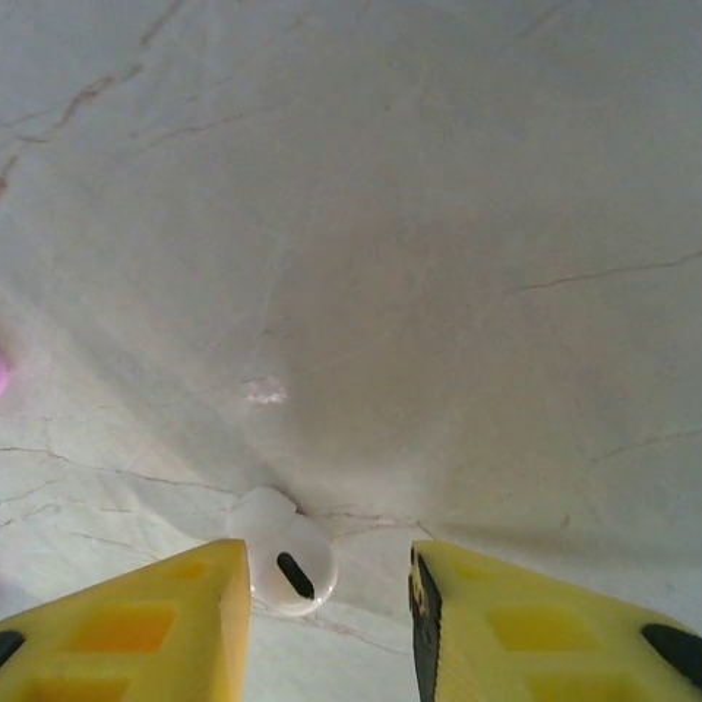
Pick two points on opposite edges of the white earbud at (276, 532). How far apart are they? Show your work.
Physical size ≈ 2.3 cm
Endpoints: (259, 489), (309, 612)
Apparent size = √((309 - 259)² + (612 - 489)²) = 133 px
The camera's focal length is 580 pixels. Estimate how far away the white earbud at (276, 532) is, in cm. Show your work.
Distance from the camera = focal length × physical size / apparent size = 580 × 2.3 / 133 = 10.0 cm
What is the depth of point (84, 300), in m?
0.098
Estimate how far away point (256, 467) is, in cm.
10.5
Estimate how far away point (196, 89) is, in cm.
7.5
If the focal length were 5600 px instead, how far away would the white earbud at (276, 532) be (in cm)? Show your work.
Distance from the camera = focal length × physical size / apparent size = 5600 × 2.3 / 133 = 96.8 cm
